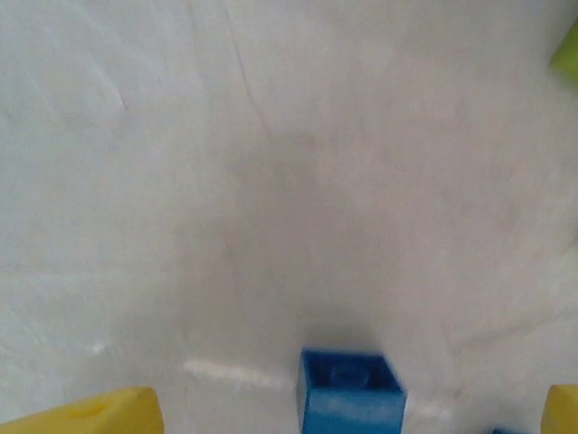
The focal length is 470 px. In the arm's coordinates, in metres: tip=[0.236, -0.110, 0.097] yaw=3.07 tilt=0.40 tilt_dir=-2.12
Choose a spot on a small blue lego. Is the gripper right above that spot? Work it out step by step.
Small blue lego: pixel (350, 402)
Spot straight below the gripper: (307, 308)
Gap right in the image ≈ 0.010 m
Gap up in the image ≈ -0.022 m
Image right, in the arm's axes = (cos(yaw), sin(yaw)) = (cos(3.07), sin(3.07)) = (-0.997, 0.072)
Image up, in the arm's axes = (-sin(yaw), cos(yaw)) = (-0.072, -0.997)
Move = gap right × image right + gap up × image up = 0.010 × (-0.997, 0.072) + (-0.022) × (-0.072, -0.997) = (-0.008, 0.023) m
Goal = tip + move = (0.236, -0.110) + (-0.008, 0.023) = (0.228, -0.087) m
Distance to move = √((-0.008)² + 0.023²) = 0.024 m
Lined up (within 0.02 m)? 0.024 ≥ 0.02, so no
